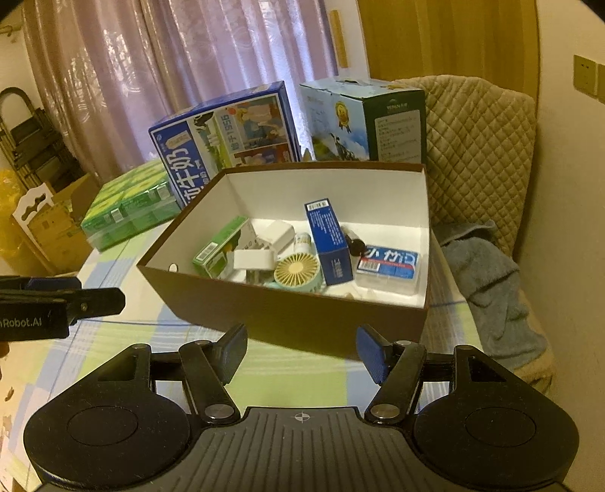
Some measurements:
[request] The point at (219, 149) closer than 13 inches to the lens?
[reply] no
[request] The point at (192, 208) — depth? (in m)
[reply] 0.417 metres
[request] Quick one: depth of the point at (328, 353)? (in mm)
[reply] 312 millimetres
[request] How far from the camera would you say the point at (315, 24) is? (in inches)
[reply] 38.9 inches
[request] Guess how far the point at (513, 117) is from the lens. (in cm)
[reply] 47.8 centimetres
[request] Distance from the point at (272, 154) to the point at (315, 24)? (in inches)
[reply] 41.0 inches
